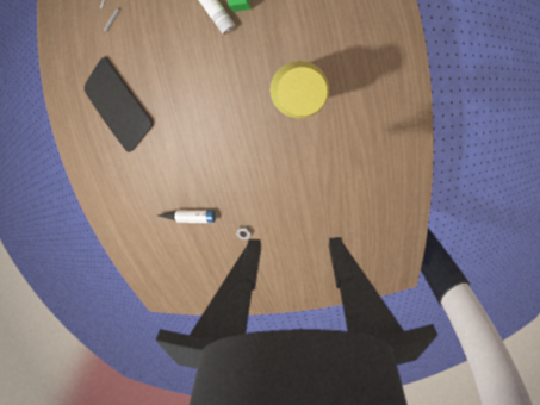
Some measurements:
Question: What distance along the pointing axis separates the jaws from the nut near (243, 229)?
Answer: Close to 17.2 centimeters.

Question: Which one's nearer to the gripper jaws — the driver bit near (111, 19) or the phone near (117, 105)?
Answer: Nearer: the phone

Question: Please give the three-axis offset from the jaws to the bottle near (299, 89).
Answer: Shift 0.3 centimeters to the right, 8.0 centimeters up and 4.1 centimeters forward.

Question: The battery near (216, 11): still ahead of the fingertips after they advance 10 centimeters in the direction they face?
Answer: yes

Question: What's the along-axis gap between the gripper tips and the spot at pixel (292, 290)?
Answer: The spot at pixel (292, 290) is 18.1 centimeters ahead.

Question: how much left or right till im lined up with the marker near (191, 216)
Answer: Roughly 14.8 centimeters to the left for the marker near (191, 216).

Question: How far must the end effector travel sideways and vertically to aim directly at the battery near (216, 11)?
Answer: Shift it 8.8 centimeters to the left and 17.6 centimeters up.

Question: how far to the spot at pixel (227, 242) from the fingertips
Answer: The fingertips are 26.0 centimeters from the spot at pixel (227, 242).

